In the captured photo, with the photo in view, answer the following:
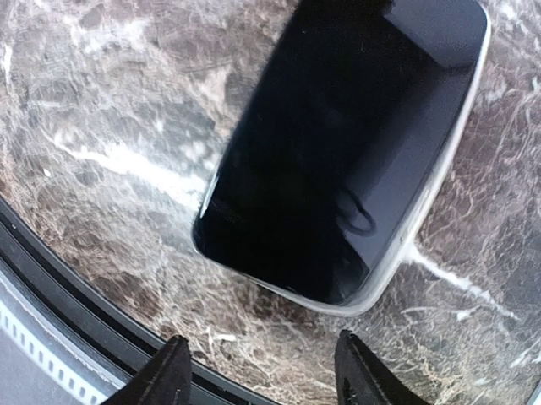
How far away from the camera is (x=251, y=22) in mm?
105

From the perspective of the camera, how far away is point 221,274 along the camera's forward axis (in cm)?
12.7

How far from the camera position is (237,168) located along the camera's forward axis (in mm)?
113

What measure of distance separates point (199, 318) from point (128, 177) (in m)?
0.076

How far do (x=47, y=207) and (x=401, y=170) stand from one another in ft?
0.596

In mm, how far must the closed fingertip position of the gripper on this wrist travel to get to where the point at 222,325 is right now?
44

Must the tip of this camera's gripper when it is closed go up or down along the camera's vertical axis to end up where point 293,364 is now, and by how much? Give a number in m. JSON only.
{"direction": "down", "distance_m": 0.031}

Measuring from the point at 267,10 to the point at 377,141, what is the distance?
0.233ft

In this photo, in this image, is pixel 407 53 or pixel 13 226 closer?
pixel 407 53

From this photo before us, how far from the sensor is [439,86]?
9.8cm

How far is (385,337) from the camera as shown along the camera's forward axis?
123 millimetres

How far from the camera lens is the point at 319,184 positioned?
0.361 ft

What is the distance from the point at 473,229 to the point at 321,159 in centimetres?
8.0

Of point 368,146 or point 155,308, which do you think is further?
point 155,308

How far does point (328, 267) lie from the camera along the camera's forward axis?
115mm

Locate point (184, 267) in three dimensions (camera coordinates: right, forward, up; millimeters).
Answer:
(-36, 129, -30)

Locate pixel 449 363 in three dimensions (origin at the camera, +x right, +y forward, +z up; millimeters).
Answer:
(105, 122, -90)

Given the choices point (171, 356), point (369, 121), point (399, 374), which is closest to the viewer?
point (171, 356)

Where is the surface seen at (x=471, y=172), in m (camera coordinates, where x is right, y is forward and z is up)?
(0.092, 0.105, 0.014)

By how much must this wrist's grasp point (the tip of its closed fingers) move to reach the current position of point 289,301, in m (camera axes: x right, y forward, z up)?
(0.012, 0.032, 0.007)

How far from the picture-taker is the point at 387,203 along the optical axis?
109 millimetres

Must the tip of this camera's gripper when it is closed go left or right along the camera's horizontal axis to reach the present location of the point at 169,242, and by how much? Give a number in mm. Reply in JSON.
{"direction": "left", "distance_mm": 43}

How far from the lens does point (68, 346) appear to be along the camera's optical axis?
15.0cm

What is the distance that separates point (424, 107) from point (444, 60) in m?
0.025

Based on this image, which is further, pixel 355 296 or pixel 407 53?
pixel 355 296

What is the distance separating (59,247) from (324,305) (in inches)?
5.78

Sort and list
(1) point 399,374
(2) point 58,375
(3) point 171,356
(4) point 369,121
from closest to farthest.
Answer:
(3) point 171,356, (4) point 369,121, (1) point 399,374, (2) point 58,375
